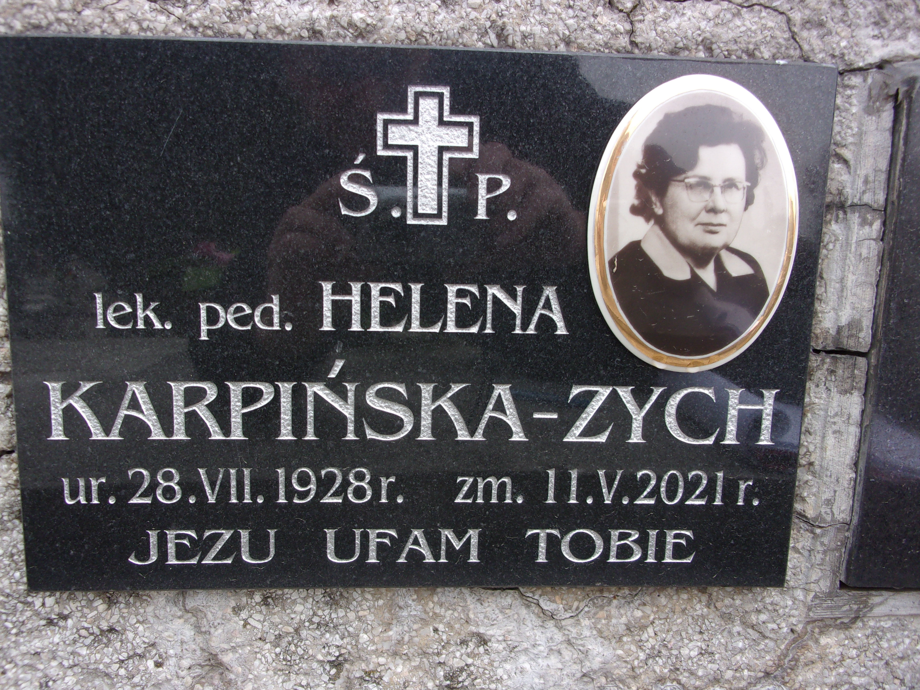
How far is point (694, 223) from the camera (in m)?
0.28
